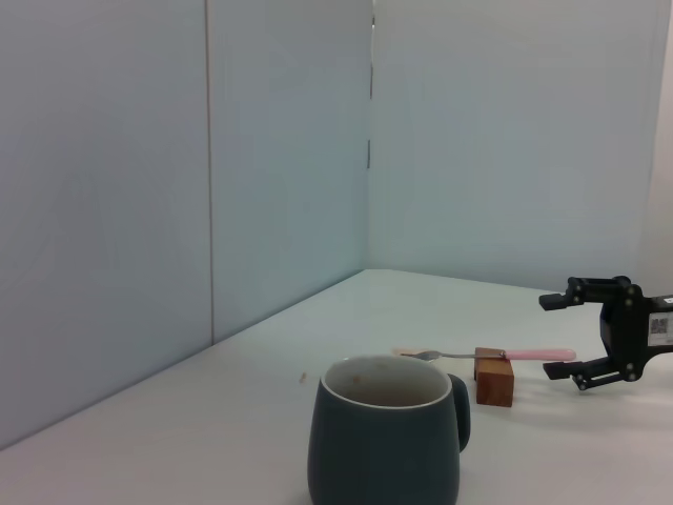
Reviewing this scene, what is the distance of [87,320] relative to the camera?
1.737 feet

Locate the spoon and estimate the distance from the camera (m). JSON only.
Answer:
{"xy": [506, 355], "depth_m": 0.588}

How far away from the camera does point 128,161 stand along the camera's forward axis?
0.55m

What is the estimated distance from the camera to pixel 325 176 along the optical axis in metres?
0.89

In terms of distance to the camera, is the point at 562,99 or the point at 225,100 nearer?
the point at 225,100

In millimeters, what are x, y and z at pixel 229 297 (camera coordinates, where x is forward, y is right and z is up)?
(705, -110, -46)

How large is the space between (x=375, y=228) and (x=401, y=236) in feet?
0.14

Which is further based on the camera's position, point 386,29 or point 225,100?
point 386,29

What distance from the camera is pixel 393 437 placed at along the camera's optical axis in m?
0.34

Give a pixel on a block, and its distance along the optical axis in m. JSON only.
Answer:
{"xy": [494, 377], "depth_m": 0.546}

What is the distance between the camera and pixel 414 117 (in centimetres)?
98.6

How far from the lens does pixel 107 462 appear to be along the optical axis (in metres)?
0.46

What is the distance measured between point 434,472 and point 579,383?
0.27 m

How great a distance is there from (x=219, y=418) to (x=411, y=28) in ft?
2.24

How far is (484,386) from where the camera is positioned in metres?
0.55

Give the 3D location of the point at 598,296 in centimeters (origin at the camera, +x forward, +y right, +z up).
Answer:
(55.1, 23.0, -3.5)

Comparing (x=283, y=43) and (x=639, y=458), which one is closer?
(x=639, y=458)

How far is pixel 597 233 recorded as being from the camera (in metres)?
0.91

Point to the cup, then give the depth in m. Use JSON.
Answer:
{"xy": [386, 439], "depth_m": 0.345}

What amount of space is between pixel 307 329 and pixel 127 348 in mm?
228
